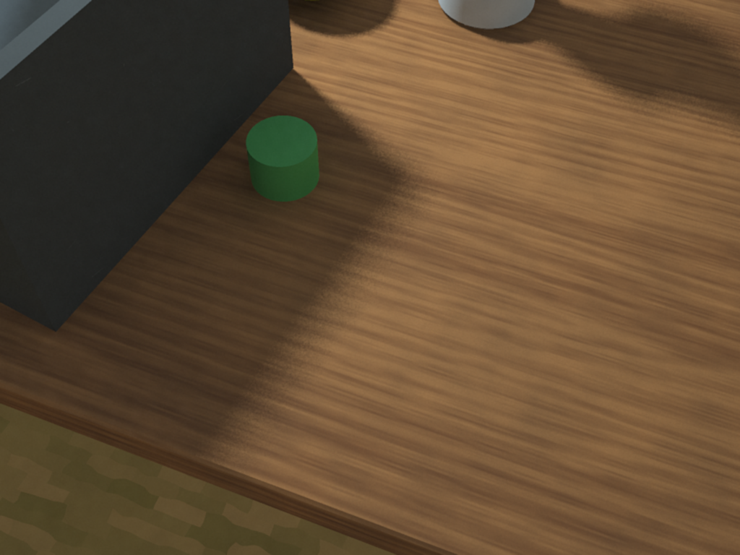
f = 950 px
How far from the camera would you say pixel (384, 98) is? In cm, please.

66.7 centimetres.

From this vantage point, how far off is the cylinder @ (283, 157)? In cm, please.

58.9 centimetres.

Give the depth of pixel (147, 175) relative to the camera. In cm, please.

56.9 centimetres.

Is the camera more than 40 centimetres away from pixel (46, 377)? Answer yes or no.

Yes.

